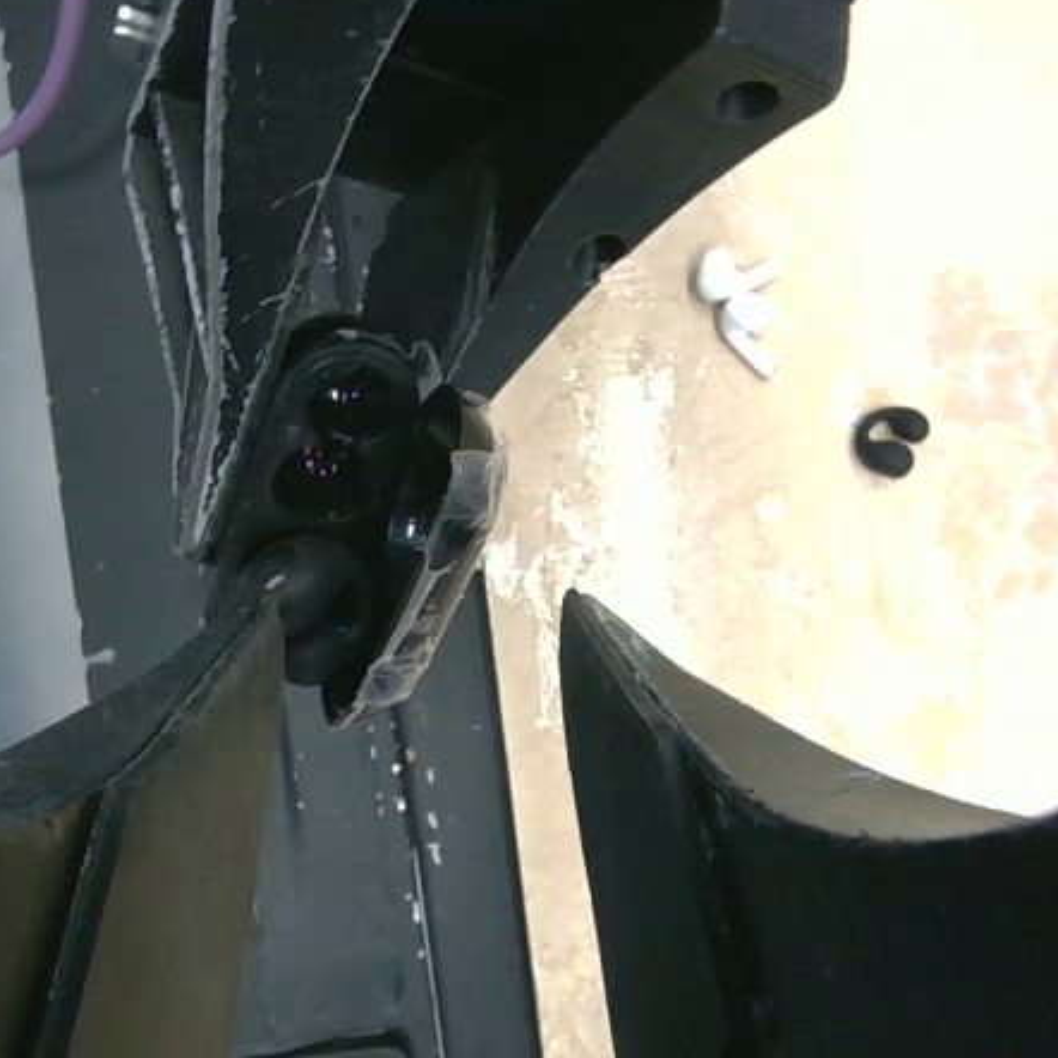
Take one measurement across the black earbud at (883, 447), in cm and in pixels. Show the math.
True span ≈ 2.5 cm
Edge pixels: (872, 470), (904, 408)
Span in pixels = sqrt((904 - 872)^2 + (470 - 408)^2) = 70 px
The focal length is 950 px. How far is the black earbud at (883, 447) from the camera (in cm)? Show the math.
Distance from the camera = focal length * true span / span in pixels = 950 * 2.5 / 70 = 33.9 cm
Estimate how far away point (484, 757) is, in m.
0.356
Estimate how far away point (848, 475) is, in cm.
34.7
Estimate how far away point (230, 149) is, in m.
0.119
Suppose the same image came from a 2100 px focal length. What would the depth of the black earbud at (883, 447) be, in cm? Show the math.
Distance from the camera = focal length * true span / span in pixels = 2100 * 2.5 / 70 = 75.0 cm
